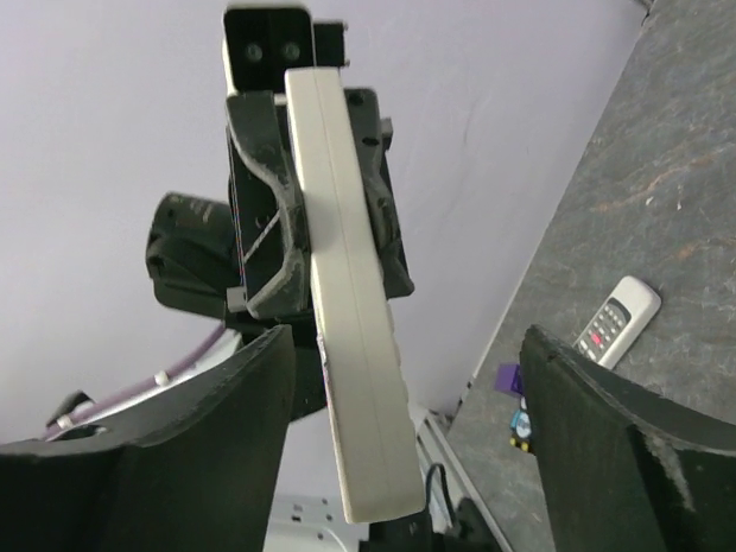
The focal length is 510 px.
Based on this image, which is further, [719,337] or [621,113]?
[621,113]

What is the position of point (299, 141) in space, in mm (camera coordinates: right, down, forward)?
(-22, -43, 168)

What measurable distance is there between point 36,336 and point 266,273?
2.097 ft

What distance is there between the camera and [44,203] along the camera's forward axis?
68.6 centimetres

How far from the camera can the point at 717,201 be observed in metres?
0.430

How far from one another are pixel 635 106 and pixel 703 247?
0.269 meters

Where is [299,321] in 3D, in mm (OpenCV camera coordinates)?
(-42, 28, 329)

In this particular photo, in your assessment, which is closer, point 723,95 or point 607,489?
point 607,489

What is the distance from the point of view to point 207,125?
69.4 cm

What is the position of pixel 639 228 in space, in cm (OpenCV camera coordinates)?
(28.6, -5.0, 51.6)

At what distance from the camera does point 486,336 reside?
31.40 inches

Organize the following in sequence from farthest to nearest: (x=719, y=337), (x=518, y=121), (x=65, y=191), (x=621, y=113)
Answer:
(x=518, y=121) → (x=65, y=191) → (x=621, y=113) → (x=719, y=337)

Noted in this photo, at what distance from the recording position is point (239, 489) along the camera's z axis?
0.101 meters

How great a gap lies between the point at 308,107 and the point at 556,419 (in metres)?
0.125

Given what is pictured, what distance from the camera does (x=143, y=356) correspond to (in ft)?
2.412

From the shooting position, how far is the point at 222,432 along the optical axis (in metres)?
0.093

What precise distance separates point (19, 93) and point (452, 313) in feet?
2.085

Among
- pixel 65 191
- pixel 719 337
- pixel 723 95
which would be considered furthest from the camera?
pixel 65 191

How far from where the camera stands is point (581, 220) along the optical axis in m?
0.627

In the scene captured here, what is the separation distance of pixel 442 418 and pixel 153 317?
1.449ft

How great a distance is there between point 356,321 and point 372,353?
0.010 meters

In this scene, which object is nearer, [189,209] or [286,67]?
[286,67]

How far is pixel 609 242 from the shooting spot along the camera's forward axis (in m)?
0.552
